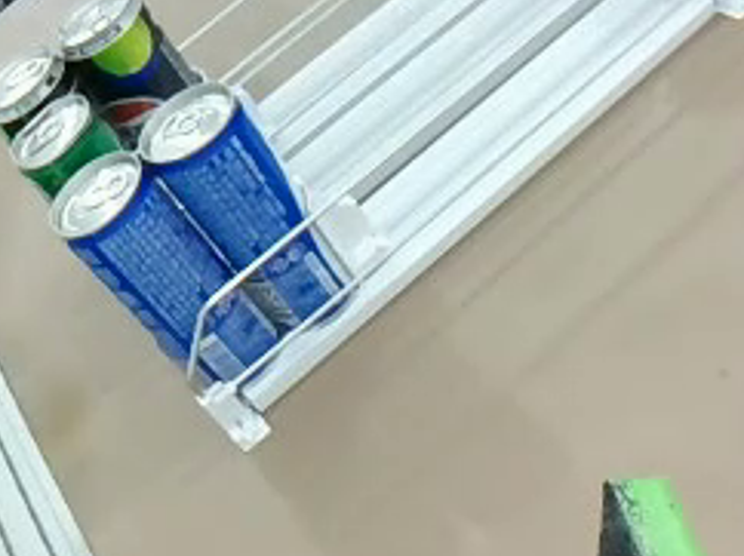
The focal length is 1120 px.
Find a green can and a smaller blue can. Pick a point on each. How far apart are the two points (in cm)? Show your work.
Green can: pixel (69, 133), depth ≈ 55.6 cm
Smaller blue can: pixel (204, 148), depth ≈ 49.4 cm
Offset across the image ≈ 7.9 cm
Depth offset = 55.6 − 49.4 = 6.2 cm
Distance = √(offset across the image² + depth offset²) = √(7.9² + 6.2²) = 10.0 cm
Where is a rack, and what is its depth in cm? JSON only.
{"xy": [416, 84], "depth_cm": 68.2}
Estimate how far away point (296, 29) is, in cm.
80.2
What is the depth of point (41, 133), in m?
0.572
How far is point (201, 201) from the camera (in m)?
0.509
